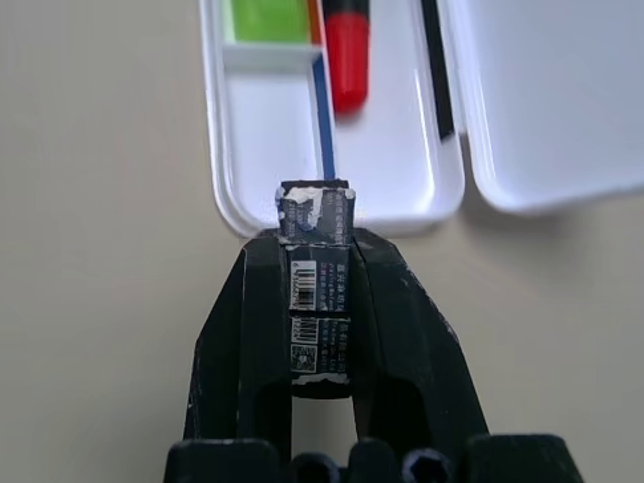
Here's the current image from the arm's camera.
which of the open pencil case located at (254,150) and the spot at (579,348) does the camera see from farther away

the spot at (579,348)

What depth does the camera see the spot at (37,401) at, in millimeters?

148 millimeters

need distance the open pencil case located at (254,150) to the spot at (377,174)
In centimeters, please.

4.6 centimeters

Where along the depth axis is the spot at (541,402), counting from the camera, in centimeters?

21.0 centimeters

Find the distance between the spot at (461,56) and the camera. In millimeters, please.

197 millimeters

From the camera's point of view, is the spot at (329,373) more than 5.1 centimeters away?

yes

